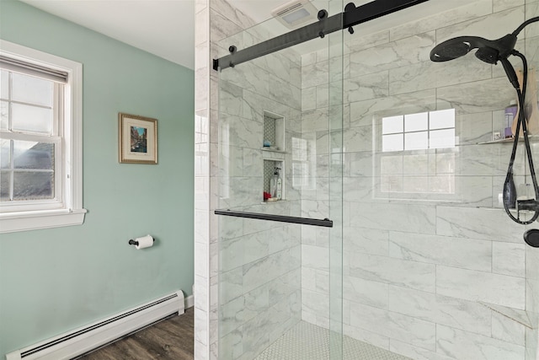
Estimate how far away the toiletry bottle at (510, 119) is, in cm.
148.5
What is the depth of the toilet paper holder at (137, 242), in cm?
218.7
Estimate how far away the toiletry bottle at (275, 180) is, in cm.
169.2
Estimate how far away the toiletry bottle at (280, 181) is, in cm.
169.9
